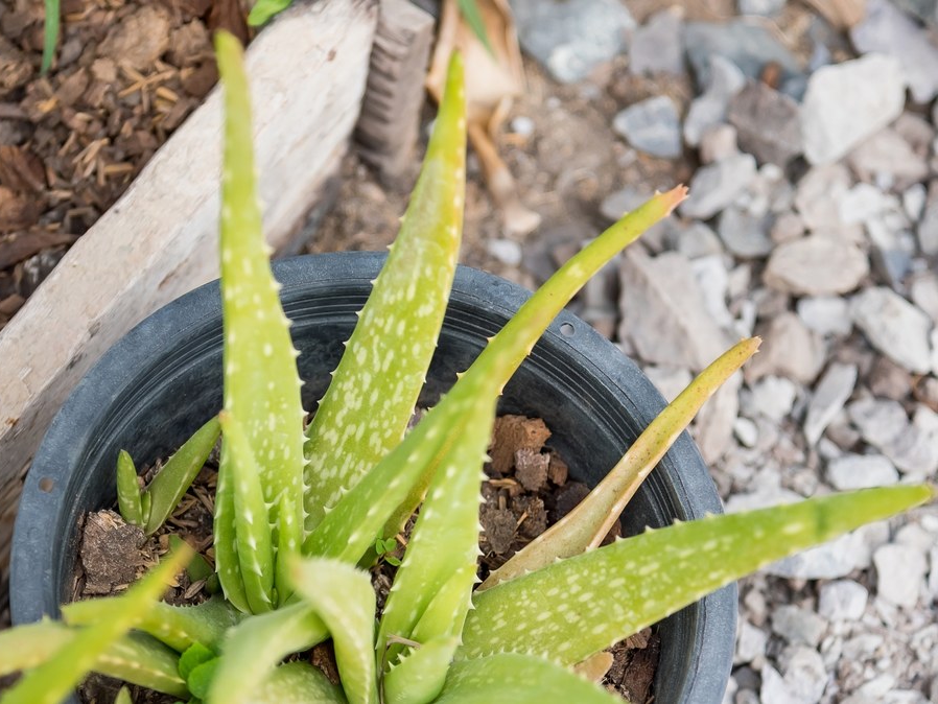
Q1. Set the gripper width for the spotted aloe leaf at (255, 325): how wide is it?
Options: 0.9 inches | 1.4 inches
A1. 0.9 inches

